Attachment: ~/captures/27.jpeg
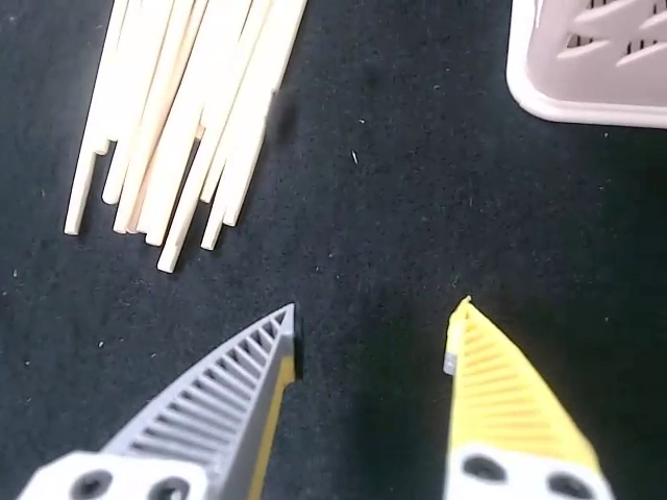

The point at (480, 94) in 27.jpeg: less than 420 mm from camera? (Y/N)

Y

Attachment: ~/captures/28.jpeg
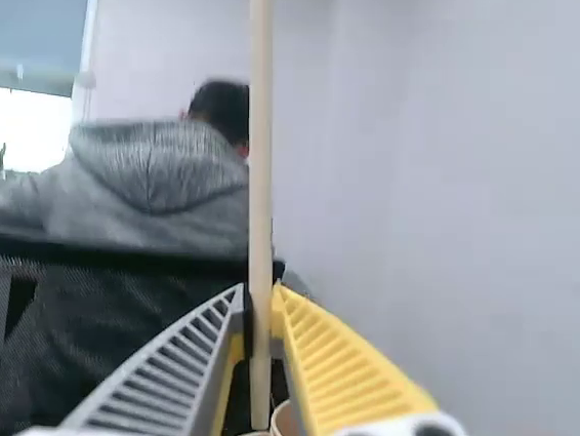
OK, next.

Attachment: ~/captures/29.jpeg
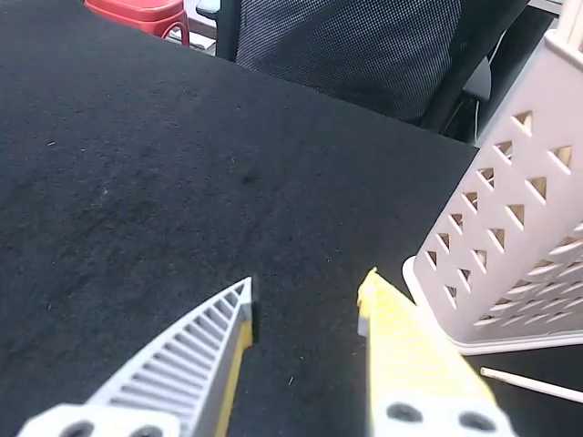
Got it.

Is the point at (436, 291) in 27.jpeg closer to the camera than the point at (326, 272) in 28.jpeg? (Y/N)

Y

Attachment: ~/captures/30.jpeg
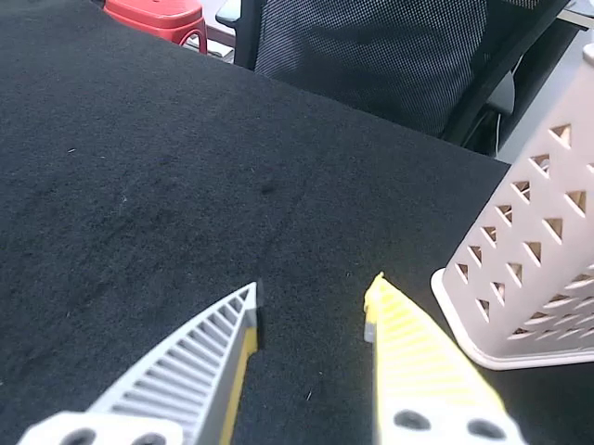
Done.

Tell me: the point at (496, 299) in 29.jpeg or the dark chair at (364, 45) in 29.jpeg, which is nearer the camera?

The point at (496, 299) in 29.jpeg

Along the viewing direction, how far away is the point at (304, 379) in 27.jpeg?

About 154 mm

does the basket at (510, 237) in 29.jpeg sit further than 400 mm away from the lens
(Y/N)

N

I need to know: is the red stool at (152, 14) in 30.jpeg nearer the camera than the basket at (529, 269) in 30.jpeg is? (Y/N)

N

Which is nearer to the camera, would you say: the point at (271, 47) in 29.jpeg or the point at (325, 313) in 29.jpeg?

The point at (325, 313) in 29.jpeg

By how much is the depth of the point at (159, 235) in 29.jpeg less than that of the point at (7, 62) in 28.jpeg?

2051 mm

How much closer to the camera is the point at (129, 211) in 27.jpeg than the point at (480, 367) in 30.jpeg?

60 mm

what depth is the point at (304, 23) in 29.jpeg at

About 592 mm

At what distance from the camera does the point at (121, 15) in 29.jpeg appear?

About 1387 mm

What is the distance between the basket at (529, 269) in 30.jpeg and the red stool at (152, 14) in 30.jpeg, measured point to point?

About 1538 mm

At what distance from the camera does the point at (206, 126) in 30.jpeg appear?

About 355 mm

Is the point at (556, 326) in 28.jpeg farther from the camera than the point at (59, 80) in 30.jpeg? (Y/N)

Y

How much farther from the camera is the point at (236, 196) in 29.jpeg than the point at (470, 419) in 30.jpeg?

222 mm

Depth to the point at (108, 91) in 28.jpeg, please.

About 2296 mm

